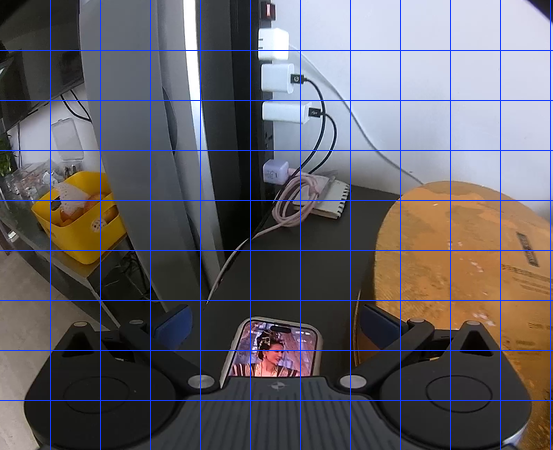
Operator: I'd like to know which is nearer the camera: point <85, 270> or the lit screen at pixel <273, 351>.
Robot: the lit screen at pixel <273, 351>
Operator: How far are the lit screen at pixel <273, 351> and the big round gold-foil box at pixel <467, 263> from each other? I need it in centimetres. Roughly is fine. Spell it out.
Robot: nineteen centimetres
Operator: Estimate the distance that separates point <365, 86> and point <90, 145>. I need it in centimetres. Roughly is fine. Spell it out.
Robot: eighty-three centimetres
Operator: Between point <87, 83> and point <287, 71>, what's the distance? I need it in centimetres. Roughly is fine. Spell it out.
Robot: thirty-two centimetres
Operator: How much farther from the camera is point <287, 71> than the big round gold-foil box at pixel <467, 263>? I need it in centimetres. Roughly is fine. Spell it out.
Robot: fourteen centimetres
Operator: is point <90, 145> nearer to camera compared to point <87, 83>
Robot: nope
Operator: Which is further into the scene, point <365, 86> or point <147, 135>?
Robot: point <365, 86>
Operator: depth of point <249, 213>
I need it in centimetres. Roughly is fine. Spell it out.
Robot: forty-five centimetres
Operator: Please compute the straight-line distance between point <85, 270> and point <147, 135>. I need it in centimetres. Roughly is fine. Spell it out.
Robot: thirty-four centimetres
